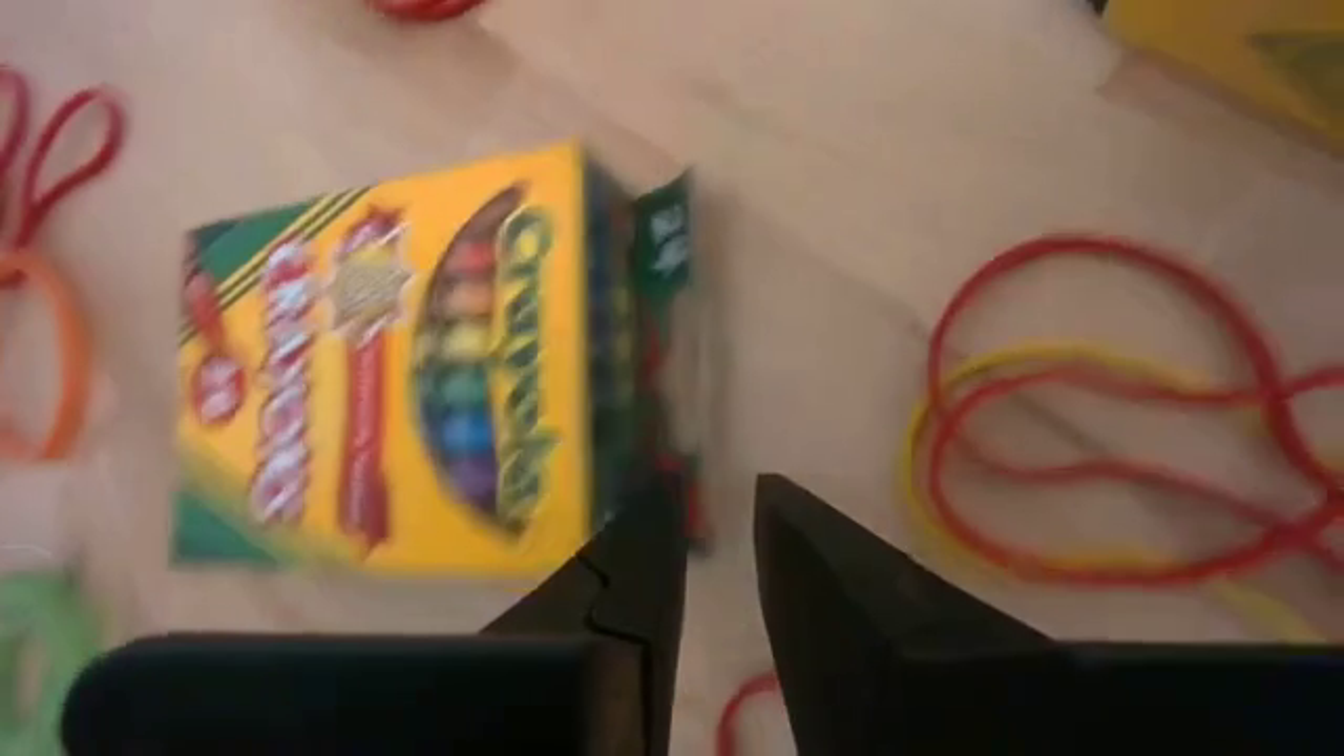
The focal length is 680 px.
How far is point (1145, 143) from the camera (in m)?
0.11
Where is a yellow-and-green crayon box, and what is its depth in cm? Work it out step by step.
Pixel: (389, 349)
Edge pixels: (396, 572), (405, 179)
Span in the image = √((405 − 396)² + (572 − 179)²) = 393 px
Physical span ≈ 7.0 cm
Depth = focal length × physical span ÷ span in the image = 680 × 7.0 ÷ 393 = 12.1 cm
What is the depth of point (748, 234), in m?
0.13
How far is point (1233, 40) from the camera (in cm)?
9.4
